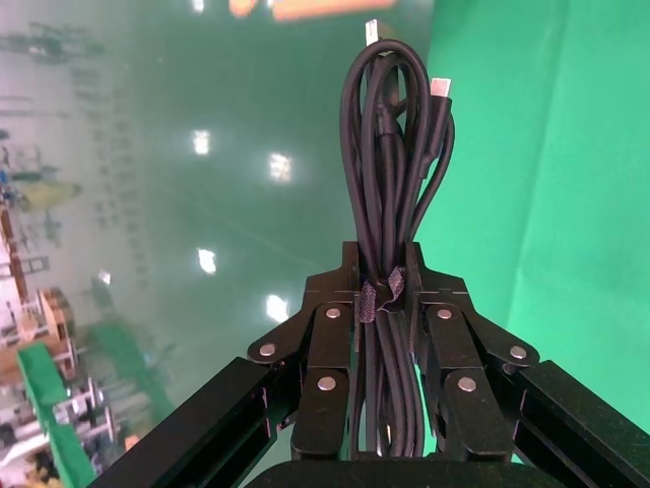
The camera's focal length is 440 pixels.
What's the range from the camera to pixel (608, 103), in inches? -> approx. 11 in
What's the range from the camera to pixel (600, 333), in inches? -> approx. 12 in
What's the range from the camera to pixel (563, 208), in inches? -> approx. 12 in
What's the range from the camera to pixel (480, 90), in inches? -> approx. 13 in
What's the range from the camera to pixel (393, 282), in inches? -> approx. 6 in
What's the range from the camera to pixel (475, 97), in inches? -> approx. 13 in
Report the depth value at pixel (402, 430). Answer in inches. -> approx. 6 in
